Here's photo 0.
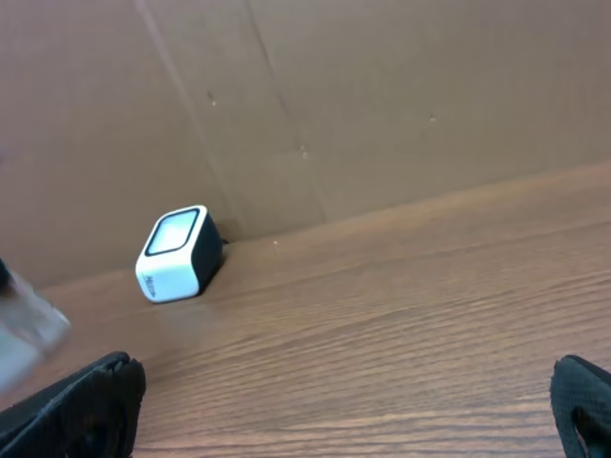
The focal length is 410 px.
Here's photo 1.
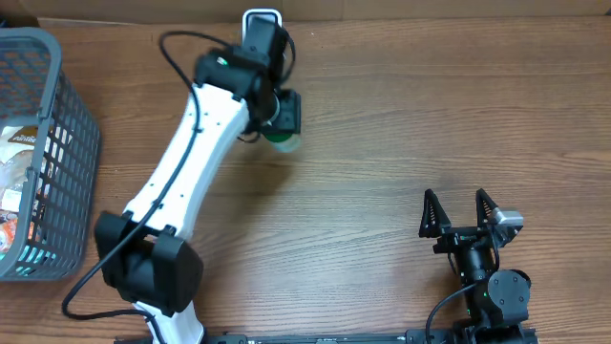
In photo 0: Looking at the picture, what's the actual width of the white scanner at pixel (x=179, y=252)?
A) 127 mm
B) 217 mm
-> A
